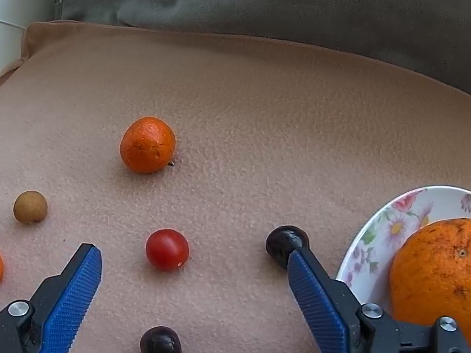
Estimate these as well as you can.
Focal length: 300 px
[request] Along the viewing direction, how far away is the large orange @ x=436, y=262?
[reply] 93 mm
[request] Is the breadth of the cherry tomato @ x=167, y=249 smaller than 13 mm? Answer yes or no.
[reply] No
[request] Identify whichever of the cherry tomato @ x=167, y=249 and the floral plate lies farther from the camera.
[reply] The cherry tomato
